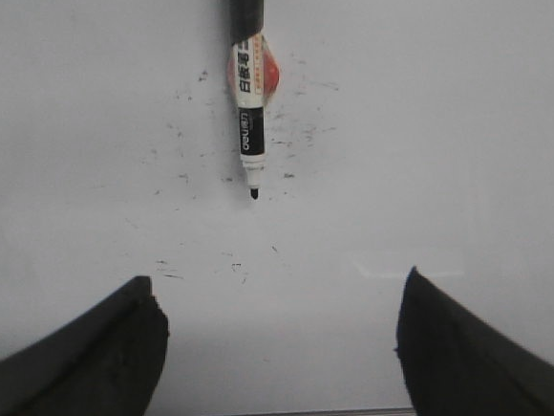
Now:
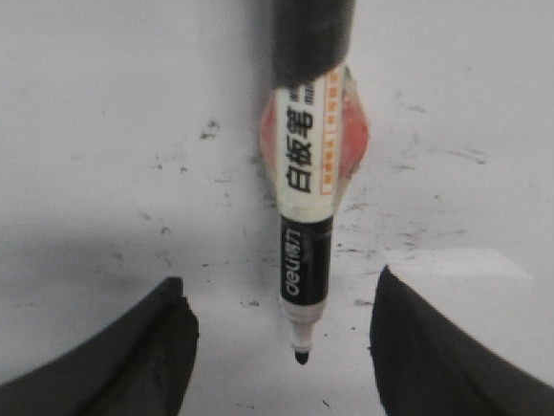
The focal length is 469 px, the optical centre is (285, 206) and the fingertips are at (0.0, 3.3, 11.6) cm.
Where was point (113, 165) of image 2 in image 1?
[153, 97]
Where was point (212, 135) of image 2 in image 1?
[204, 79]
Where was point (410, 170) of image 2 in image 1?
[303, 95]
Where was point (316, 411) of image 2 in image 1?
[269, 255]
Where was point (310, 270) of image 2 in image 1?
[253, 134]
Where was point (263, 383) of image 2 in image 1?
[236, 236]
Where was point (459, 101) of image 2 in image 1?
[322, 57]
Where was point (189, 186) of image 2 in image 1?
[193, 108]
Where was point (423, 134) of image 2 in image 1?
[307, 75]
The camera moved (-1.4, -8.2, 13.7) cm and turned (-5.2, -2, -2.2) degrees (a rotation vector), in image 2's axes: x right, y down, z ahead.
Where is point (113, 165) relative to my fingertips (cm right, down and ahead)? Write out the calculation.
Match in image 1: (153, 97)
Lens distortion: small
With the camera's turn undone = (153, 97) rotated by (5.2, 2, 2.2) degrees = (172, 47)
Disparity in y = 47 - 165 = -118 px
Pixels from centre = 47 - 206 = -159 px
Depth = (focal length × move down - pixels from centre × move ahead) / disparity = (469 × (-8.2) - (-159) × 13.7) / (-118) = (-3845.8 - (-2178.3)) / (-118) = -1667.5 / (-118) = 14.1 cm
Right of the camera = (x - centre x) × depth / focal length = (113 - 285) × 14.1 / 469 = -5.2 cm
Down from the camera = (y - centre y) × depth / focal length = (165 - 206) × 14.1 / 469 = -1.2 cm
From the fingertips = (right, down, depth) - fingertips = (-5.2, -1.2, 14.1) - (0.0, 3.3, 11.6) = (-5.2, -4.5, 2.5) cm
Between the fingers? no
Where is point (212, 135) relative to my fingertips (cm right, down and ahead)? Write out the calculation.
Match in image 1: (204, 79)
Lens distortion: small
With the camera's turn undone = (204, 79) rotated by (5.2, 2, 2.2) degrees = (224, 30)
Disparity in y = 30 - 135 = -105 px
Pixels from centre = 30 - 206 = -176 px
Depth = (focal length × move down - pixels from centre × move ahead) / disparity = (469 × (-8.2) - (-176) × 13.7) / (-105) = (-3845.8 - (-2411.2)) / (-105) = -1434.6 / (-105) = 13.7 cm
Right of the camera = (x - centre x) × depth / focal length = (212 - 285) × 13.7 / 469 = -2.1 cm
Down from the camera = (y - centre y) × depth / focal length = (135 - 206) × 13.7 / 469 = -2.1 cm
From the fingertips = (right, down, depth) - fingertips = (-2.1, -2.1, 13.7) - (0.0, 3.3, 11.6) = (-2.1, -5.4, 2.1) cm
Between the fingers? no
